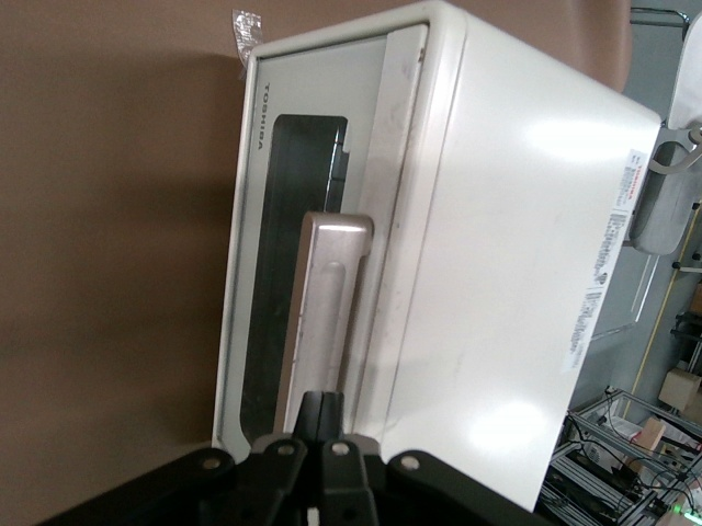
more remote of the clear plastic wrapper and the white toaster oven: clear plastic wrapper
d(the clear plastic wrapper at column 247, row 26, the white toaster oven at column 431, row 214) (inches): 9
